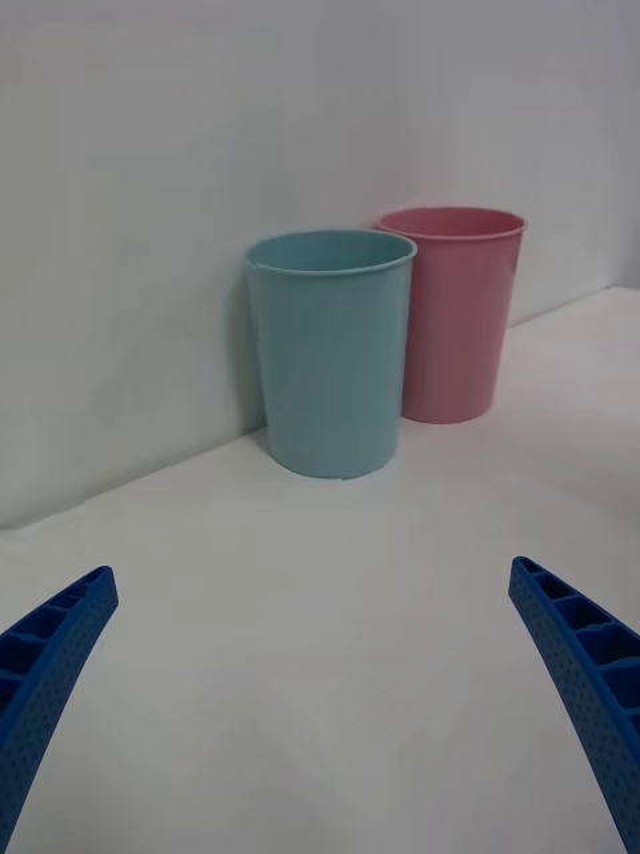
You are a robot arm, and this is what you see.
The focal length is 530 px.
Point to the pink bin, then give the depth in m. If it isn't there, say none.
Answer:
x=451, y=314, 0.568 m
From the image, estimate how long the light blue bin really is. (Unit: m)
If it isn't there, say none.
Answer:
Around 0.269 m long.
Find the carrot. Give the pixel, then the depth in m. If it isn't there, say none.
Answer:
none
